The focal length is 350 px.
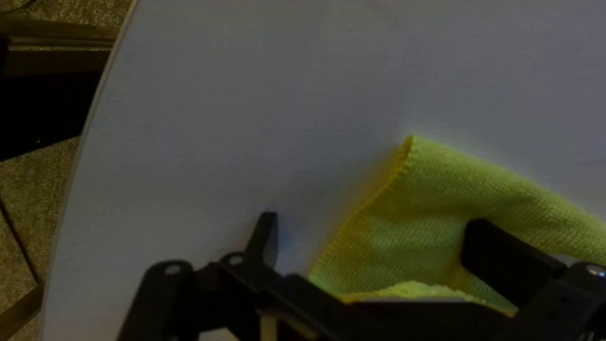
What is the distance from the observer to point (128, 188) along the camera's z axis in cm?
14.7

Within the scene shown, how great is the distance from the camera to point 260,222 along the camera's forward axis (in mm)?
141

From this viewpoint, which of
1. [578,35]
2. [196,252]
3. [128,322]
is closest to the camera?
[128,322]

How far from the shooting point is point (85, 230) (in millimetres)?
155

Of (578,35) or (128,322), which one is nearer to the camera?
(128,322)

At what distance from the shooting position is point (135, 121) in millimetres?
137

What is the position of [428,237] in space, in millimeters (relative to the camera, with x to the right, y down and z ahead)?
(51, 27, 142)

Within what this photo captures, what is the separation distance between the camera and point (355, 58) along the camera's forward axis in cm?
12.6

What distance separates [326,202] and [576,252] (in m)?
0.098

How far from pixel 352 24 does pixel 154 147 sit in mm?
90

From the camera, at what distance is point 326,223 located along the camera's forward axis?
0.149 meters

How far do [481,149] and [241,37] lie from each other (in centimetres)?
10.1

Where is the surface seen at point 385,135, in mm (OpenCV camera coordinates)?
(31, -14, 135)

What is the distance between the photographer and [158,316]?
0.087m

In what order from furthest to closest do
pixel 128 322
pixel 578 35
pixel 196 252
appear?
1. pixel 196 252
2. pixel 578 35
3. pixel 128 322

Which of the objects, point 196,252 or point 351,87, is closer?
point 351,87

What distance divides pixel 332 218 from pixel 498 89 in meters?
0.080

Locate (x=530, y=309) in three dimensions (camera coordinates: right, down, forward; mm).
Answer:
(55, 33, 85)

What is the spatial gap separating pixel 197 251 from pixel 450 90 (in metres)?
0.125

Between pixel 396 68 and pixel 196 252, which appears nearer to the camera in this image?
pixel 396 68

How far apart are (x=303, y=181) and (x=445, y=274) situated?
74 mm

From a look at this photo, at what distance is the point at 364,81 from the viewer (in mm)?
129

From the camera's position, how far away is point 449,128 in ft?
0.437
